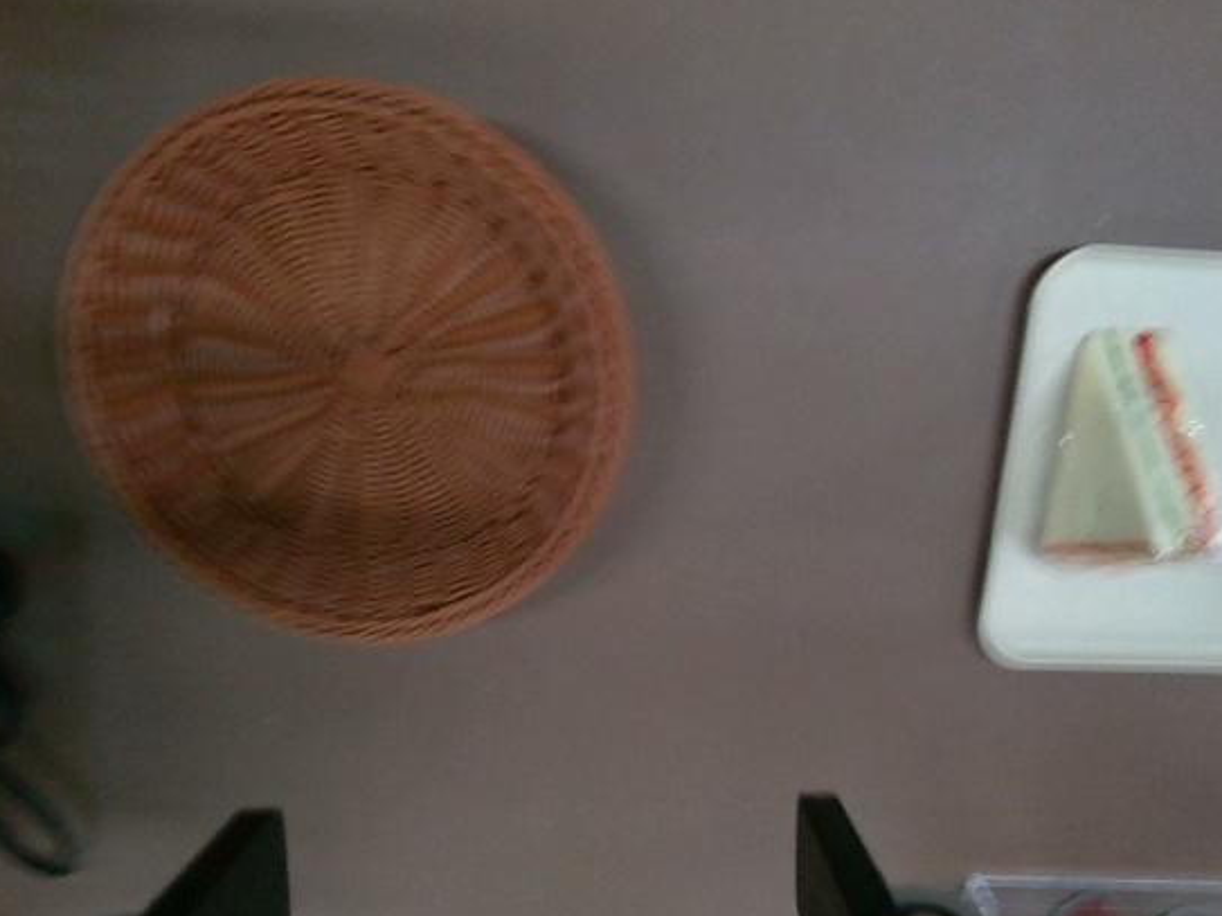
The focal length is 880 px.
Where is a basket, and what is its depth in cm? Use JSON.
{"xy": [343, 318], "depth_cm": 48.9}
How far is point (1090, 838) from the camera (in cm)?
62.7
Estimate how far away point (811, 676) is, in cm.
57.9
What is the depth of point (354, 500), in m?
0.519
